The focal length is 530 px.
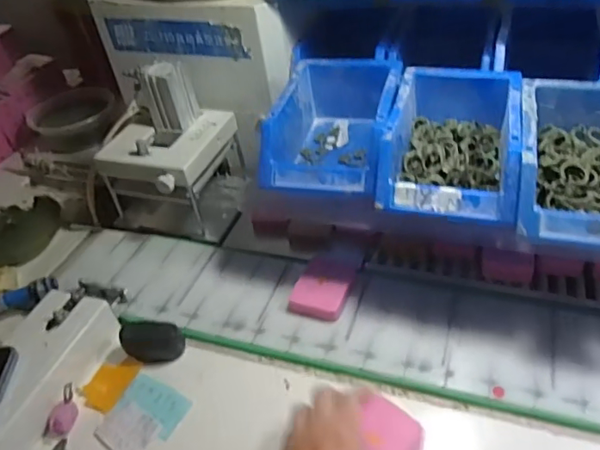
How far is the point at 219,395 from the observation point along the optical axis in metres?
0.52

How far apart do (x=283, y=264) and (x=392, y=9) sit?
0.38 m

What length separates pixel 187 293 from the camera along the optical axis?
0.61 meters

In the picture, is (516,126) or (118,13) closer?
(516,126)

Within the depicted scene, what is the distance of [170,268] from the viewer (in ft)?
2.10

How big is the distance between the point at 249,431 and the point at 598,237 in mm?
335

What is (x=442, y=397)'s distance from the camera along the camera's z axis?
1.569 feet

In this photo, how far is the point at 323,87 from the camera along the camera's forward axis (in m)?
0.62

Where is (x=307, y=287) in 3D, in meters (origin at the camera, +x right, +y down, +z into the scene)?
(0.010, 0.064, 0.568)

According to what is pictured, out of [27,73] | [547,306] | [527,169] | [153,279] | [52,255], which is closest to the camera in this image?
[527,169]

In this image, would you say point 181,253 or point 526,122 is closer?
point 526,122

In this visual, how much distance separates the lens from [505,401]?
0.46 m

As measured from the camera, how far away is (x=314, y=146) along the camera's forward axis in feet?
1.97

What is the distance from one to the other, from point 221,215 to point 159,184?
0.389 ft

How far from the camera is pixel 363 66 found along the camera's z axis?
573mm

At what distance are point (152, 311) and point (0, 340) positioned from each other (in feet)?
0.47

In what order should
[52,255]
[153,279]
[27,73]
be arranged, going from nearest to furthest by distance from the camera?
1. [153,279]
2. [52,255]
3. [27,73]

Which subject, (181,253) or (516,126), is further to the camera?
(181,253)

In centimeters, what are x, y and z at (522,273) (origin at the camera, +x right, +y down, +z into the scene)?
(23.6, 4.9, 54.5)

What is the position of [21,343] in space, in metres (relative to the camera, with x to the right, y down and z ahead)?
(-0.262, 0.109, 0.541)

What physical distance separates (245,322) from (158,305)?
103 millimetres

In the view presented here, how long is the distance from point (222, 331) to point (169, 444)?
112 millimetres

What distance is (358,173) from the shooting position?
0.50 meters
